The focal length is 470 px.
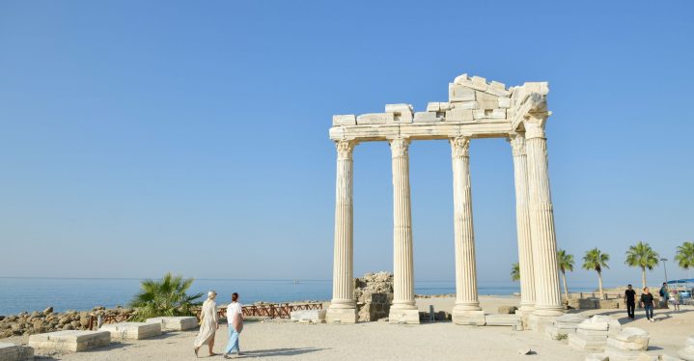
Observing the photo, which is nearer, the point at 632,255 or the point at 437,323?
the point at 437,323

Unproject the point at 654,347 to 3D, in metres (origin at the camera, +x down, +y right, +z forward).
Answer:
(4.81, 8.84, 13.43)

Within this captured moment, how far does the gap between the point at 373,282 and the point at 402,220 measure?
23.2 ft

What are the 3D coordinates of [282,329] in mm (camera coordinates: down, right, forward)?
(6198, -2688, 19438)

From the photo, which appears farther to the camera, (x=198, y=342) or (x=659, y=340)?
(x=659, y=340)

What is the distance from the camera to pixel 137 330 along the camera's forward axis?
15961mm

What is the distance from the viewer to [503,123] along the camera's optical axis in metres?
24.3

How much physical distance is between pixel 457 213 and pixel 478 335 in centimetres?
723

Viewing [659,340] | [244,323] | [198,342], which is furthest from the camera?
[244,323]

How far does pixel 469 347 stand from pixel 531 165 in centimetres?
962

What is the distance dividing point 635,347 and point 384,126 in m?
15.7

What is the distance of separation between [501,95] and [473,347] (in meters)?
14.6

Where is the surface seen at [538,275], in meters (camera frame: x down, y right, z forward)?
(4.12, 8.27, 20.25)

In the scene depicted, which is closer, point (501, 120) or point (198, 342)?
point (198, 342)

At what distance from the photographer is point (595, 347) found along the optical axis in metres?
14.0

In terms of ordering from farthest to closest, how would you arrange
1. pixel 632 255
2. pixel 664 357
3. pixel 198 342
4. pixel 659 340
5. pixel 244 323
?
pixel 632 255 > pixel 244 323 > pixel 659 340 > pixel 198 342 > pixel 664 357

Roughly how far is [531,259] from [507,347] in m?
9.43

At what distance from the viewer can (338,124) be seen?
25.4 metres

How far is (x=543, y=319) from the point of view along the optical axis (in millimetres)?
19422

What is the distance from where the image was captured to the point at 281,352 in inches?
541

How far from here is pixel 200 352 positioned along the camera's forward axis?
13828mm

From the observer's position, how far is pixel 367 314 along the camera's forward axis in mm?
25344

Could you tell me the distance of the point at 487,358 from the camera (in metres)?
12.9
